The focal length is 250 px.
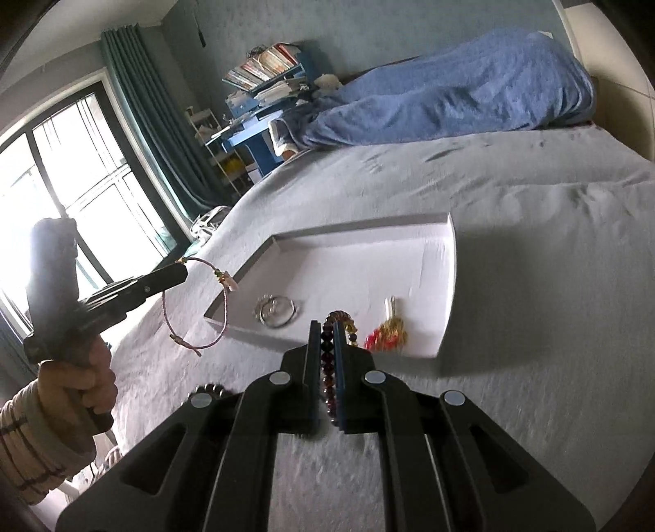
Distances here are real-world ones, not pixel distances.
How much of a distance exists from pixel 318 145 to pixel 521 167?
829mm

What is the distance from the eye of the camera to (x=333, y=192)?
58.1 centimetres

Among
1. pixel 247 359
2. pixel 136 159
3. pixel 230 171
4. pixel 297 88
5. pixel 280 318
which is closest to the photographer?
pixel 247 359

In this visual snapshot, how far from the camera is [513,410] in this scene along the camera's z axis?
0.118m

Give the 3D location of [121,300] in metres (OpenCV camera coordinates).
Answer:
(-0.149, 0.023, 0.140)

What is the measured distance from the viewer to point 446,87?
2.174 feet

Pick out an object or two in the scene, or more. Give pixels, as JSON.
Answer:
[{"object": "clear ring-shaped bracelet", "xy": [276, 311]}, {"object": "dark beaded bracelet", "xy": [328, 368]}]

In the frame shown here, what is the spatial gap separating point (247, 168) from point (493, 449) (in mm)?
2326

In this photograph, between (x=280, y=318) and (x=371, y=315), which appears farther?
(x=280, y=318)

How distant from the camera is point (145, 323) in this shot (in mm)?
437

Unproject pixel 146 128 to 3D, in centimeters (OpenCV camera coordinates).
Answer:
(-142.6, -111.9, 140.8)

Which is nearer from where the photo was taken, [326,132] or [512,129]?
[512,129]

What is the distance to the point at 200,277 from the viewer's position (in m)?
0.505

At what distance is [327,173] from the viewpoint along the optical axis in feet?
2.432

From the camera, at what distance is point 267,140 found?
6.383 feet

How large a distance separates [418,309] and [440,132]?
0.781 meters

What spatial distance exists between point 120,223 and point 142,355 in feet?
6.223

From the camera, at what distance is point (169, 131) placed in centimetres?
160.0
